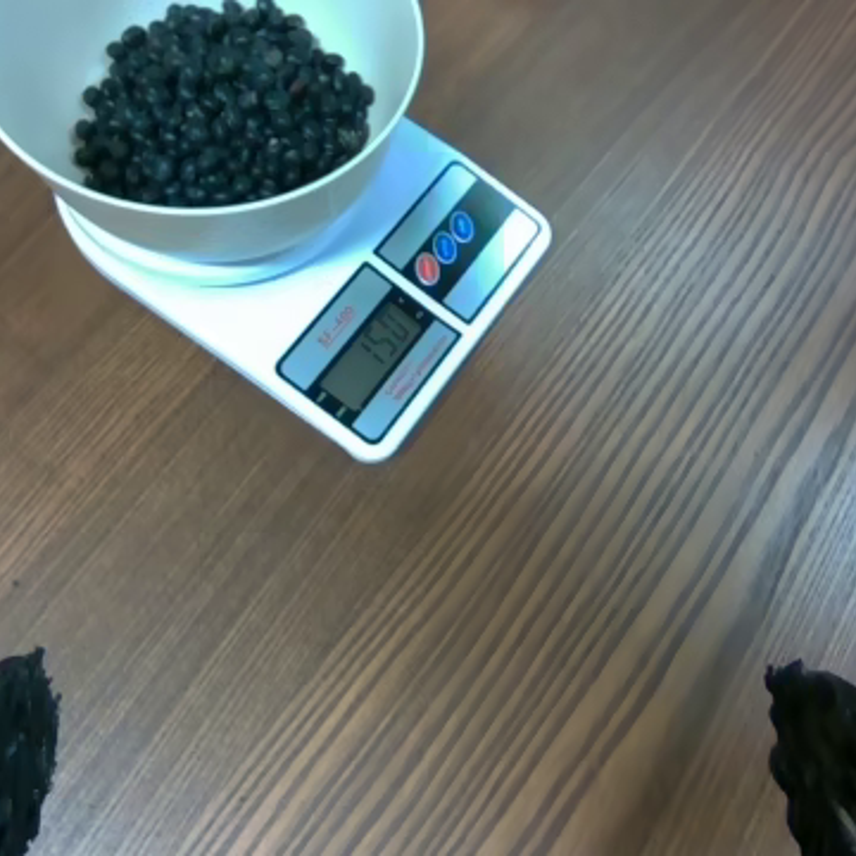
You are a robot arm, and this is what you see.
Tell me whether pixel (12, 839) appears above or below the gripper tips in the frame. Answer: below
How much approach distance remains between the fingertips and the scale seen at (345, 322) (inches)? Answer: about 10.0in
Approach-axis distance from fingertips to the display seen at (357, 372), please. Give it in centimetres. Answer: about 24.2cm
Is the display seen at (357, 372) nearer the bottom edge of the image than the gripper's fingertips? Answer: no
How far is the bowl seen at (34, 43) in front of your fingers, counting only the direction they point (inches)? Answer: about 10.7in
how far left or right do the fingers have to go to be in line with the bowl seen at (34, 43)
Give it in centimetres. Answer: left 15.8cm
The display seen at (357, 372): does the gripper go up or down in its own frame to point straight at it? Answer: down
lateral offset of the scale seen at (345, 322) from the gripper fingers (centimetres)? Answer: left 3.7cm
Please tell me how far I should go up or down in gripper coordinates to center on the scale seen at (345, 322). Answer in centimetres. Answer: down 3.4cm
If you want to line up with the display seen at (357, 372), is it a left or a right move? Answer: left
